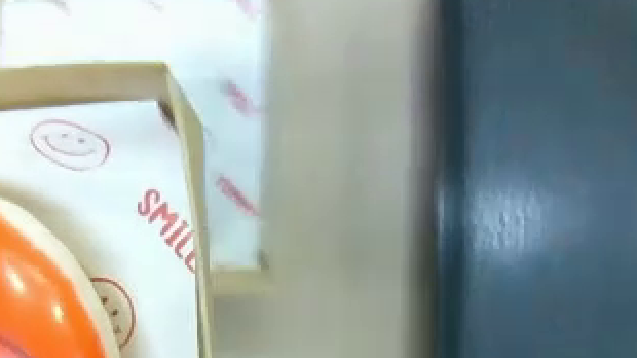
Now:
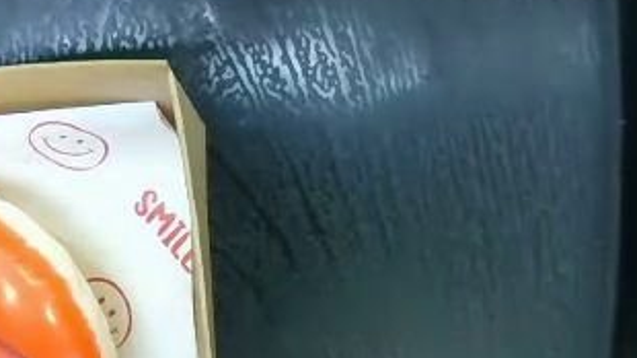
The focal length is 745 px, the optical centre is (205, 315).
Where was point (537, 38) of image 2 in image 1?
out of view
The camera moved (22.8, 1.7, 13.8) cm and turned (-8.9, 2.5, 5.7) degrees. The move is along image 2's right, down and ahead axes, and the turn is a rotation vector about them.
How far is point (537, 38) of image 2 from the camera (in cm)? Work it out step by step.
In image 1: out of view, so can't triangulate
Depth by eye ~ 19.2 cm
